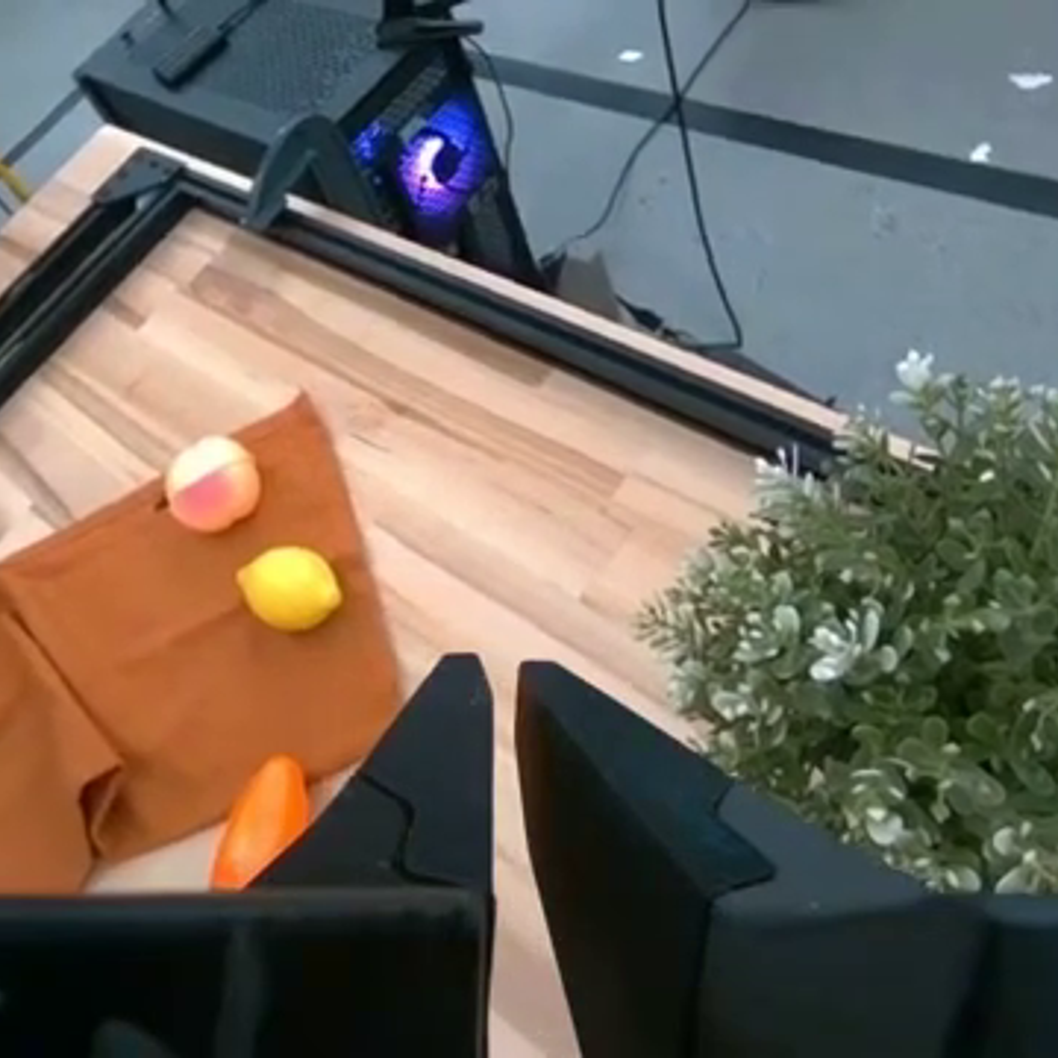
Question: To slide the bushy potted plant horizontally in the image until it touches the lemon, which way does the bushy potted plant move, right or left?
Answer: Left.

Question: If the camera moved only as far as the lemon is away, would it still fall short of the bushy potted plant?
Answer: No.

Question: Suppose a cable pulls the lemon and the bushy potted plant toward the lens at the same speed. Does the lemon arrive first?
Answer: No.

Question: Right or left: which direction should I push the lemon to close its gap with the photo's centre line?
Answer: Right.

